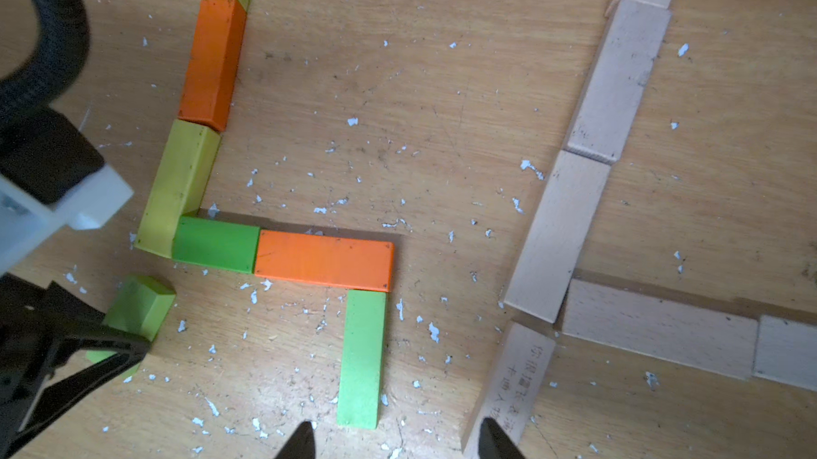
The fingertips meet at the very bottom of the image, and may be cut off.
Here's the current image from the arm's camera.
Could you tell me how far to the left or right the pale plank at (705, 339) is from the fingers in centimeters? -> right by 16.1
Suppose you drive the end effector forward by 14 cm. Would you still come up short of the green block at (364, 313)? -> No
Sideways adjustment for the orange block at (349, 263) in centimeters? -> left by 2.6
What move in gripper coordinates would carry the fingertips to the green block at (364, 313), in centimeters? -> left by 1.7 / down by 2.2 / forward by 9.2
